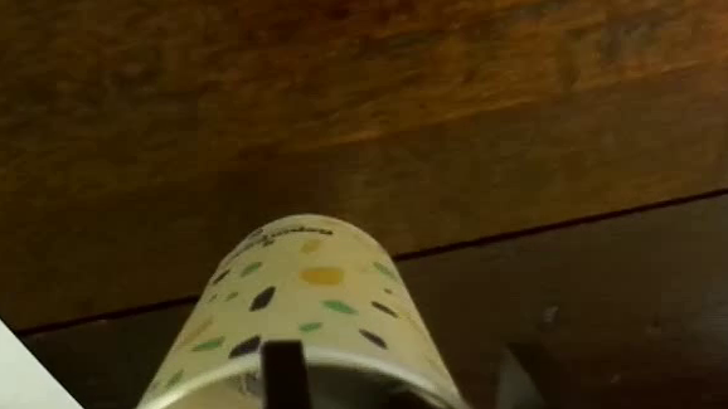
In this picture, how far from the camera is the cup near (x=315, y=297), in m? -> 0.201 meters
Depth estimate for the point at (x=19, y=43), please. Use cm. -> 25.5 centimeters
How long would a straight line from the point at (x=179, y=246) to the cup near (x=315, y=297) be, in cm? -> 9.4 centimeters
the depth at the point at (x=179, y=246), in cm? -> 28.2 centimeters
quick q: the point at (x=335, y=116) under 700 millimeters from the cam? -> Yes
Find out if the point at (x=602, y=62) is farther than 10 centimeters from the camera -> Yes
